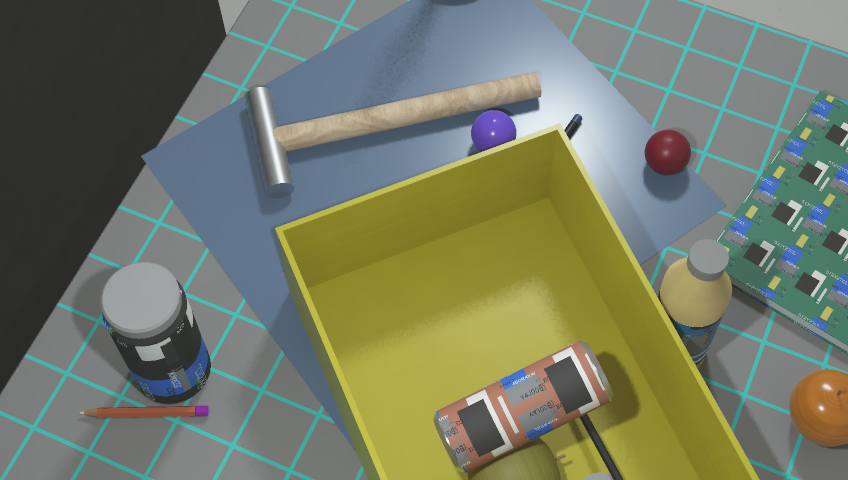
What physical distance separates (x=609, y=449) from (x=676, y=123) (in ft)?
1.12

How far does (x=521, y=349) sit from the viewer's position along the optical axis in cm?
118.0

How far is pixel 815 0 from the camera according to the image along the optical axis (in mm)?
2154

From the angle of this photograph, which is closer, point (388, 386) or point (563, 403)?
point (563, 403)

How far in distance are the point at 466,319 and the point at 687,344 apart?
0.20 m

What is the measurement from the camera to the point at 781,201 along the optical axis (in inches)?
48.56

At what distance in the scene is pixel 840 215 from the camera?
1226mm

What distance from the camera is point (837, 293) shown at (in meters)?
1.19

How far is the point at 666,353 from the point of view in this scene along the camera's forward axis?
108.6cm

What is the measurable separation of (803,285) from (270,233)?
483 mm

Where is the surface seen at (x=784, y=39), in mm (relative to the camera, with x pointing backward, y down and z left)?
(-1338, -200, -359)

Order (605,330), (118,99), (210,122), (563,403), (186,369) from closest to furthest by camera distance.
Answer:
(563,403) < (186,369) < (605,330) < (210,122) < (118,99)

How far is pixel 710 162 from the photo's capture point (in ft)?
4.17

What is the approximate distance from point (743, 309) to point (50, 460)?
618mm

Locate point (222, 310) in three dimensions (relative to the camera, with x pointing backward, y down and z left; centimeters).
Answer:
(-120.6, 6.3, 18.1)

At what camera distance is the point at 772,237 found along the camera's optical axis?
1216 millimetres

